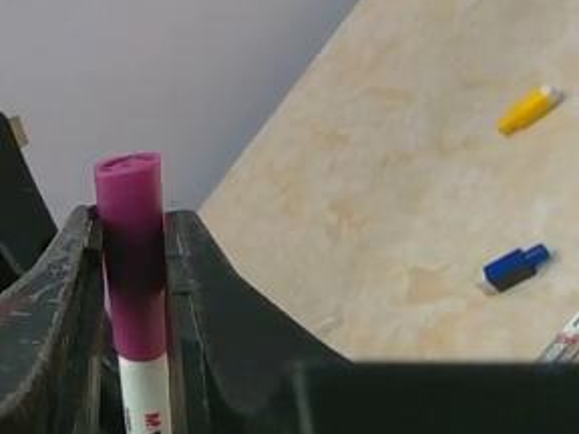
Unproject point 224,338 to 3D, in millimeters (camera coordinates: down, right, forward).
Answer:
(13, -8, 90)

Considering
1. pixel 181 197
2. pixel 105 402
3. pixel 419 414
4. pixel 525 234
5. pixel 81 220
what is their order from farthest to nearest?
pixel 181 197, pixel 525 234, pixel 105 402, pixel 81 220, pixel 419 414

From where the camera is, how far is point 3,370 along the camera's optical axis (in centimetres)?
7.7

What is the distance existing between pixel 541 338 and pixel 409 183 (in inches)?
6.81

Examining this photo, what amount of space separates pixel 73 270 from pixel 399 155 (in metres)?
0.502

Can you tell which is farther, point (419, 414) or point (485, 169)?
point (485, 169)

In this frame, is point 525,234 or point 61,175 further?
point 61,175

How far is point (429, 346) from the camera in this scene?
1.538 ft

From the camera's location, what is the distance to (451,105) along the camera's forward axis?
590 mm

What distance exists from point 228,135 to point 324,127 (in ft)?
0.549

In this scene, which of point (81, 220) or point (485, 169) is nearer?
point (81, 220)

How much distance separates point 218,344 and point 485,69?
21.09 inches

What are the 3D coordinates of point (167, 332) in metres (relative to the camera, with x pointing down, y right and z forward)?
(0.020, -0.021, 0.137)

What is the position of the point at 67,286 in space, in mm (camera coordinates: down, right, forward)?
(9, -30, 104)

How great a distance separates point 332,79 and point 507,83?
0.216m

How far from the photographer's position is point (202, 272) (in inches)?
4.43

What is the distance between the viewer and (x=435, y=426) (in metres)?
0.035

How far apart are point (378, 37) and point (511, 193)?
10.99 inches

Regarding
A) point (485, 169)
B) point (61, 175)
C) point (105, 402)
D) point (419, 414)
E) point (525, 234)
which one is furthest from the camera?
point (61, 175)

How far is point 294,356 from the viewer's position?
0.086m

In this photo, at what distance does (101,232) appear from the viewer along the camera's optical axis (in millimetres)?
136

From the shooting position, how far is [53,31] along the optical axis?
2.384 ft

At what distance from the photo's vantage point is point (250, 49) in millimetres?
827
